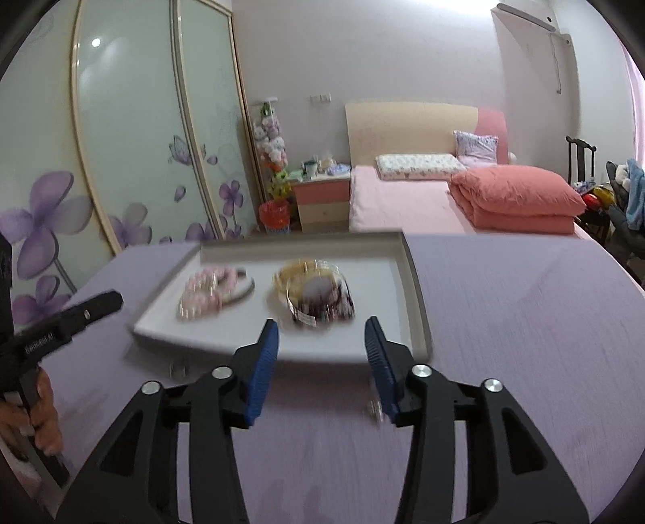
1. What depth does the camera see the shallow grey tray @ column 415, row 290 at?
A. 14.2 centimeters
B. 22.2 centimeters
B.
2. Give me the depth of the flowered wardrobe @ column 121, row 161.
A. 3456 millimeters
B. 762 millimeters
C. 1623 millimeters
B.
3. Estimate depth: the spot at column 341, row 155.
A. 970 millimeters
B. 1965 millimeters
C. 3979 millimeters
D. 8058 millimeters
B.
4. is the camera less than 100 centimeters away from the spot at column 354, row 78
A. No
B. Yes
A.
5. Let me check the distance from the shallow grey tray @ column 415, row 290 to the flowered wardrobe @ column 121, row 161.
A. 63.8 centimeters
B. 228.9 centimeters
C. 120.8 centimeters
C.
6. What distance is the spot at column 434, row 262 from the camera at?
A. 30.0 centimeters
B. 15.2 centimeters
A.
